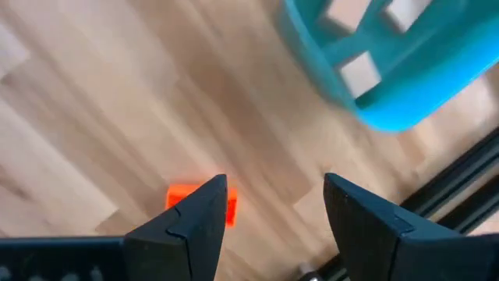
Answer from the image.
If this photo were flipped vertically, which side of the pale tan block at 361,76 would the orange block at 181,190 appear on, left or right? left
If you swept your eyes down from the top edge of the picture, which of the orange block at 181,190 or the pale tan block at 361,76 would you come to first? the pale tan block
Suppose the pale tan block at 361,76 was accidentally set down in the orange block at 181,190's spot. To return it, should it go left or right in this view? right
